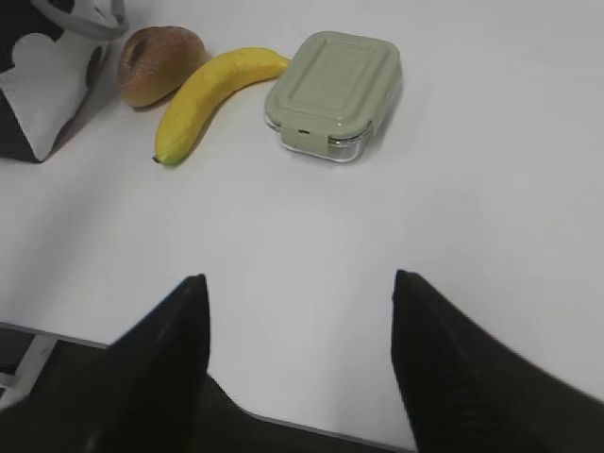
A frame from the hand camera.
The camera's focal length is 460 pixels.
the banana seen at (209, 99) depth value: 19.1 inches
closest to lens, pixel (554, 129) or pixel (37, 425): Pixel (37, 425)
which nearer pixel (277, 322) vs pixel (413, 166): Pixel (277, 322)
